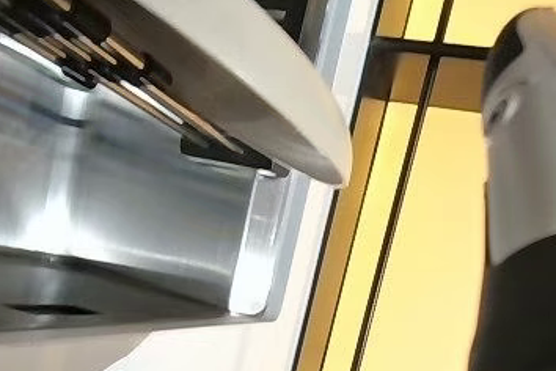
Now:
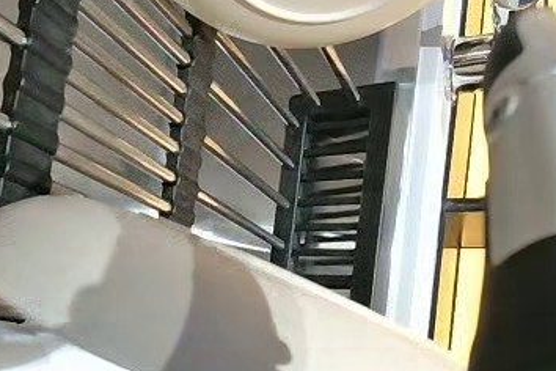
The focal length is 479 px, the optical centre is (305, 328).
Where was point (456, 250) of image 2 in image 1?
[383, 102]
